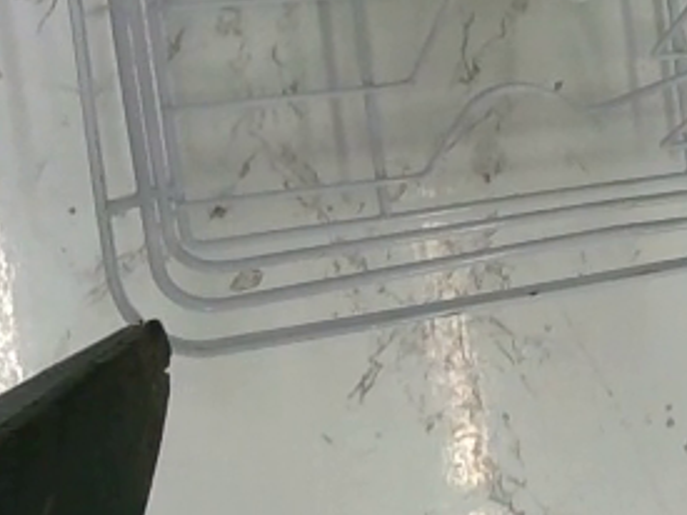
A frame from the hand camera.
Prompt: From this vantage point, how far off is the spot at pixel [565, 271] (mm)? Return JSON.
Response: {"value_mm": 350}

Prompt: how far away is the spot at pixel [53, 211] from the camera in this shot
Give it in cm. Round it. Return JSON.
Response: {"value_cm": 32}

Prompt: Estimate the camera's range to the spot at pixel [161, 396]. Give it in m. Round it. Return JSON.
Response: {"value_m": 0.15}

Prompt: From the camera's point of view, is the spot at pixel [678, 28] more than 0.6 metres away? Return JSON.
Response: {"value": false}

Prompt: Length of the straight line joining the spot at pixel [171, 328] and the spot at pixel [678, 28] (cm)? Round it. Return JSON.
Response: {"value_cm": 21}

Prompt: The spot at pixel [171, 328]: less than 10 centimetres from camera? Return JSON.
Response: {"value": false}

